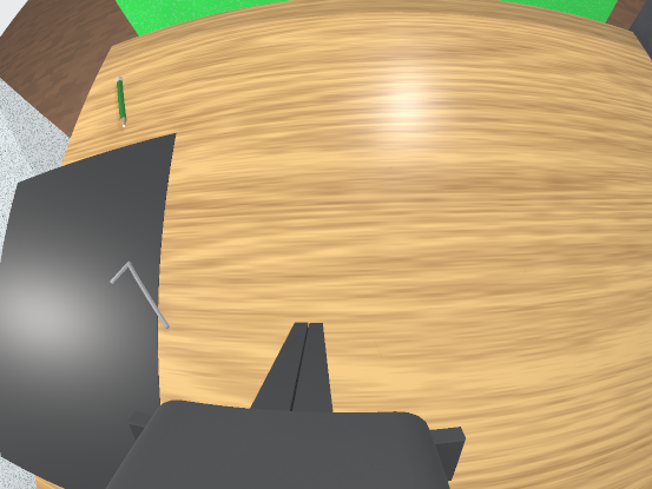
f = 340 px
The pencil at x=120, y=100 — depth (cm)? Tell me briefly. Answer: The distance from the camera to the pencil at x=120, y=100 is 36.8 centimeters.
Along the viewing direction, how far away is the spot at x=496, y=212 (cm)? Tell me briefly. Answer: The spot at x=496, y=212 lies at roughly 27.8 centimeters from the camera.
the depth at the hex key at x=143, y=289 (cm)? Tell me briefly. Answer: Seen from the camera, the hex key at x=143, y=289 lies at a depth of 29.1 centimeters.
